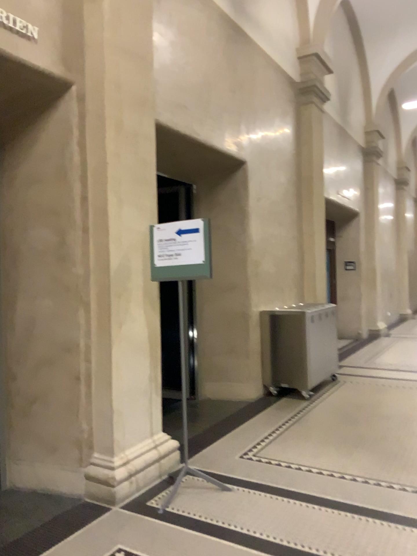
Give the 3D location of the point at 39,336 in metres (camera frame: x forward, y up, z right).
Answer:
(3.13, -0.41, -1.16)

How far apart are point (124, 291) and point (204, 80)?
8.06 feet

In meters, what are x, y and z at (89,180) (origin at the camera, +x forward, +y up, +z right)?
(3.09, 0.64, -0.81)

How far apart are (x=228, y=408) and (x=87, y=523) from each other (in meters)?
2.48

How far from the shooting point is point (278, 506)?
283 centimetres

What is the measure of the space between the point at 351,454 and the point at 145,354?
1810 millimetres

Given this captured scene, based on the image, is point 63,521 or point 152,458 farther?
point 152,458

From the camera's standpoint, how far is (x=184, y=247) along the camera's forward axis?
121 inches

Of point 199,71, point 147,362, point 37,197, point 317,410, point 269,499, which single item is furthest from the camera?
point 317,410

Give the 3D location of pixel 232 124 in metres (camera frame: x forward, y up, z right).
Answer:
(4.95, 1.63, 0.25)

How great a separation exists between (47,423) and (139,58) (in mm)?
2624

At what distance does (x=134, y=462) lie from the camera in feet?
10.2

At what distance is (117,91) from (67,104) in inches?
13.7

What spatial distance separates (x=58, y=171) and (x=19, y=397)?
1.57 metres

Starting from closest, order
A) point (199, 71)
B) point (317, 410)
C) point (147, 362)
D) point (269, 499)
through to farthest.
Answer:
point (269, 499) → point (147, 362) → point (199, 71) → point (317, 410)

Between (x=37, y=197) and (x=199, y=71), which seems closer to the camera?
(x=37, y=197)

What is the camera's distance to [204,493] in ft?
9.94

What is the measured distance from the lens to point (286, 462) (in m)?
3.48

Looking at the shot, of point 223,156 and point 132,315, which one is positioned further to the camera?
point 223,156

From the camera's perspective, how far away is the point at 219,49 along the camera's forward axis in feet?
15.7

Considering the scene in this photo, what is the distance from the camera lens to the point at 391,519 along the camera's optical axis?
2.66 meters

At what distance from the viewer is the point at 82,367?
121 inches

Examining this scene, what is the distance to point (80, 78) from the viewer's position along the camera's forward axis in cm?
308
